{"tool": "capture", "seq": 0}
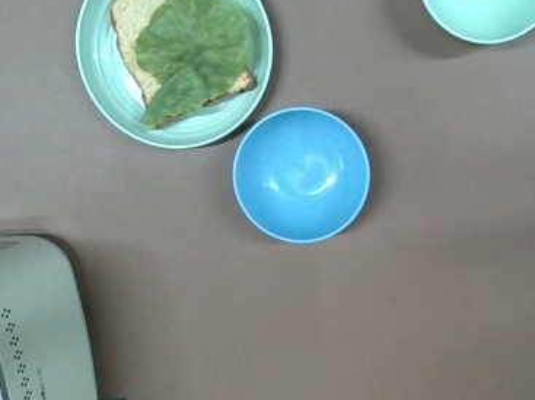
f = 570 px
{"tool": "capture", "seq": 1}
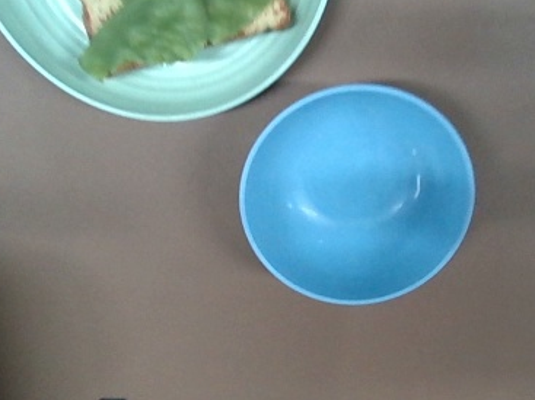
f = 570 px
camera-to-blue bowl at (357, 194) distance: 368 mm
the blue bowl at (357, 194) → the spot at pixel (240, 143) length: 83 mm
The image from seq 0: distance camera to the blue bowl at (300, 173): 601 mm
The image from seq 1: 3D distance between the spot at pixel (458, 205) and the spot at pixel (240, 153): 143 mm
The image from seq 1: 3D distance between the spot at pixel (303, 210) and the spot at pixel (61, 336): 208 mm
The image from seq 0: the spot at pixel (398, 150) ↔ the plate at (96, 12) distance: 340 mm
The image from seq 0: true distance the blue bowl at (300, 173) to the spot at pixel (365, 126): 85 mm
